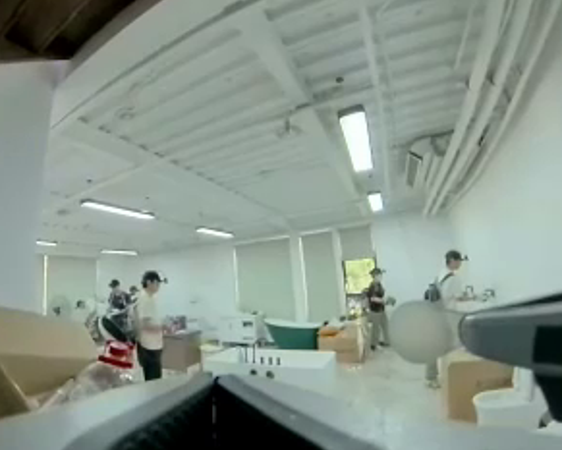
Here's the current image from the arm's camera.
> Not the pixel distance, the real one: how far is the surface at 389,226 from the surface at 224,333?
3.58 m.
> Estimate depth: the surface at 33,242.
1.08 m.
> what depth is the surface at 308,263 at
5.32 m.
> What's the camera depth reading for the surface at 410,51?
1.83 m.
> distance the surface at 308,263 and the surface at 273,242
0.74 m.
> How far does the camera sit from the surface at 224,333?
5.22 m.
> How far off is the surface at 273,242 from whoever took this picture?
5.34 m.
